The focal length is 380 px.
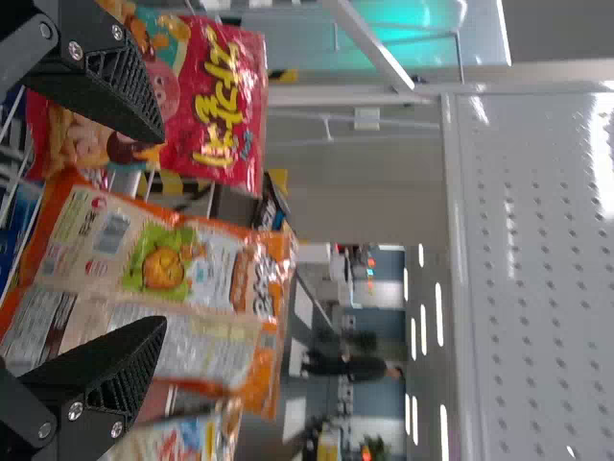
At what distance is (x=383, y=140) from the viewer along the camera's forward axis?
167.6cm

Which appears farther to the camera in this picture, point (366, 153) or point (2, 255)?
point (366, 153)

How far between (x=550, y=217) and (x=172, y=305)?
34.0cm

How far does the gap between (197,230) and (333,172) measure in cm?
146.1

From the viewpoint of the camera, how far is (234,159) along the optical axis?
0.380m

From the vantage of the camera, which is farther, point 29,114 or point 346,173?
point 346,173

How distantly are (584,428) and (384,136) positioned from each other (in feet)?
4.823

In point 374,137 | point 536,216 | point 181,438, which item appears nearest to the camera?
point 181,438

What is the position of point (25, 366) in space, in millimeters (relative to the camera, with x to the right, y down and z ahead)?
(-195, 95, 256)

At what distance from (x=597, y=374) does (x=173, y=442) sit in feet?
1.081

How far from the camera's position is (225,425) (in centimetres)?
30.5

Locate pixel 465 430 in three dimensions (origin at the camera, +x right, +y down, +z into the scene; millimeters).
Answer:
(122, 161, 297)

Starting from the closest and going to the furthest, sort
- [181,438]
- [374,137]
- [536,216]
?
[181,438]
[536,216]
[374,137]

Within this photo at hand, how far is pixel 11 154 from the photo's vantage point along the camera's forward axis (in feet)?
1.075

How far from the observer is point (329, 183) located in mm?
1750

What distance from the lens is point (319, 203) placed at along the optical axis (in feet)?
6.265

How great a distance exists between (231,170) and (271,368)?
19.2 centimetres

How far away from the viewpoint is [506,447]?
28.9 cm

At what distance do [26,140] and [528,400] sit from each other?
48.0 cm

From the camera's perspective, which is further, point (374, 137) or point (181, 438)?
point (374, 137)

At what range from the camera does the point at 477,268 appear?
13.35 inches

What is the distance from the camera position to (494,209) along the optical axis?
0.356 meters

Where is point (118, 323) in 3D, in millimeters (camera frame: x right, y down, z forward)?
(-142, 70, 276)
